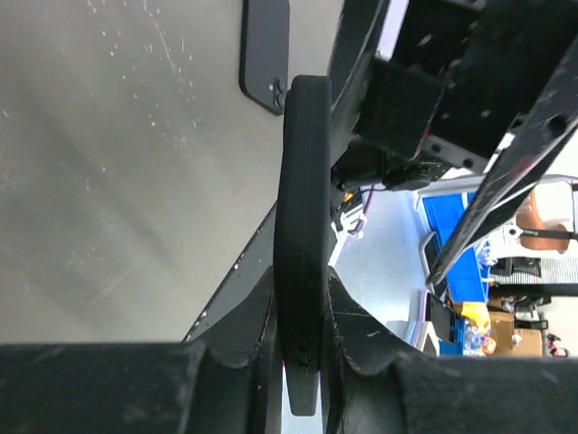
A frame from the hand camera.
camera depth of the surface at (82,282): 239 millimeters
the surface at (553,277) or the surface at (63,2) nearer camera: The surface at (63,2)
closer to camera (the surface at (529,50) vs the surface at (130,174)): The surface at (529,50)
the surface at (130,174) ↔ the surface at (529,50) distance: 241 millimeters
